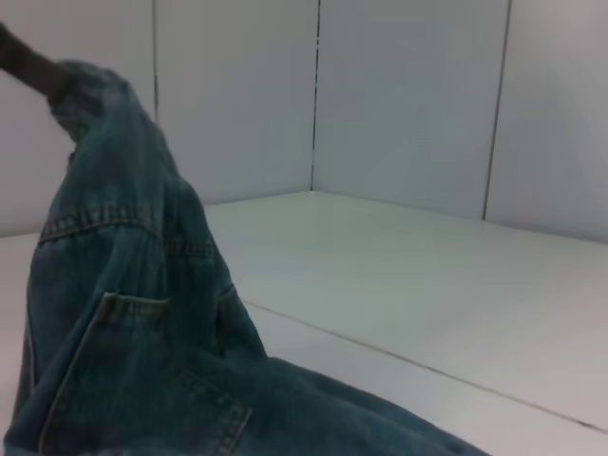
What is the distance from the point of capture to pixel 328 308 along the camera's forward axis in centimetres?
56.8

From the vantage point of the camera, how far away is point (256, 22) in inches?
39.68

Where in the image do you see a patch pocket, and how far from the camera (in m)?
(142,380), 0.328 m

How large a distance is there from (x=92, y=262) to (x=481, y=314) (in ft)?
1.26

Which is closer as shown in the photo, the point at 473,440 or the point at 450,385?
the point at 473,440

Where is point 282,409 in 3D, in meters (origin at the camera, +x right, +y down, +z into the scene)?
(-0.015, 0.101, 0.324)

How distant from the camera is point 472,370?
0.45 metres

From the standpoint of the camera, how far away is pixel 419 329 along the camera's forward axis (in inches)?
20.70

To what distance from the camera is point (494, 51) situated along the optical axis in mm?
950

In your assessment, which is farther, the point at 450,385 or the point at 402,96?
the point at 402,96

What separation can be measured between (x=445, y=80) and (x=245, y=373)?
795mm

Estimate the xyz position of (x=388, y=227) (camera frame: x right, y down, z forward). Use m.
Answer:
(0.128, -0.003, 0.942)

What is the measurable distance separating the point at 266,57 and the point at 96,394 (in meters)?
0.83

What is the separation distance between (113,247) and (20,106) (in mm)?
523

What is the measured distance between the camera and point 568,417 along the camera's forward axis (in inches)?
15.16

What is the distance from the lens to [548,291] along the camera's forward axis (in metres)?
0.66

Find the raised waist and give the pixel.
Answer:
(90, 90)

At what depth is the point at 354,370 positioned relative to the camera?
1.431 ft

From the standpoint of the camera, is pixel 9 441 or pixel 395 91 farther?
pixel 395 91
